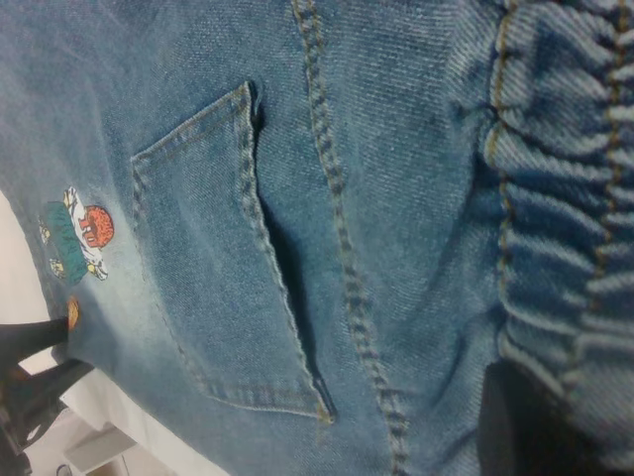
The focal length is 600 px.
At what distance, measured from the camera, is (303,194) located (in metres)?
0.18

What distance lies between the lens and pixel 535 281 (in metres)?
0.12

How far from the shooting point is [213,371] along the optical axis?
26.8 cm

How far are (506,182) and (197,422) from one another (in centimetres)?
23.9

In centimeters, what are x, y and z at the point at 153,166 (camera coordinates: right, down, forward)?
(-6.7, -3.3, 25.7)

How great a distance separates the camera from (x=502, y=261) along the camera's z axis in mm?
123

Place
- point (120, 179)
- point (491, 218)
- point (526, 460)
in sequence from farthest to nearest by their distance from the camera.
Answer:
point (120, 179) > point (491, 218) > point (526, 460)

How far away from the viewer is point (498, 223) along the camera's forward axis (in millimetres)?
121

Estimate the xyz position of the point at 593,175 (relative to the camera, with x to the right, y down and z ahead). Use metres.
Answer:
(0.048, -0.012, 0.103)

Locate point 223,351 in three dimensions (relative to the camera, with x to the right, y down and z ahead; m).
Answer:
(-0.037, 0.045, 0.253)

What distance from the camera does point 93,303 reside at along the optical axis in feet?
1.33

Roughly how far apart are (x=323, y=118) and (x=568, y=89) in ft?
0.23

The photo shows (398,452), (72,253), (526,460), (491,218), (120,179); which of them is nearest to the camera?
(526,460)

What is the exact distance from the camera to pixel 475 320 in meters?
0.13

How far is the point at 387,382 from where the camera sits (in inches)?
6.60

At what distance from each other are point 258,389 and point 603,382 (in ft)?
0.52

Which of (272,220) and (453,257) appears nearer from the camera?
(453,257)

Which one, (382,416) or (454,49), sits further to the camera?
(382,416)

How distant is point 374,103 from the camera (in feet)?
0.45

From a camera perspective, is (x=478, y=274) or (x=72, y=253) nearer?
(x=478, y=274)

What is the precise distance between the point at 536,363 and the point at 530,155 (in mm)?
41

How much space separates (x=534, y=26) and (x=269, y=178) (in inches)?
3.98

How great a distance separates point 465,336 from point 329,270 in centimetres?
5.3
